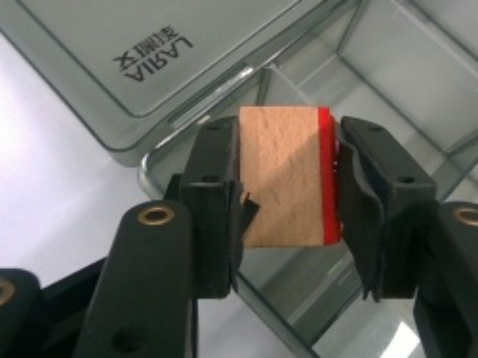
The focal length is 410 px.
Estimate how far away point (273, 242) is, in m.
0.090
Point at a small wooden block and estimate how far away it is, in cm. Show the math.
Location: (282, 176)
Edge pixels: (287, 108), (291, 247)
Size in the image = sqrt((291 - 287)**2 + (247 - 108)**2) = 139 px
Physical size ~ 3.2 cm
Depth = focal length * physical size / size in the image = 410 * 3.2 / 139 = 9.4 cm
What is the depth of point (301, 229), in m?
0.090
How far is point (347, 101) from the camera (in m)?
0.167
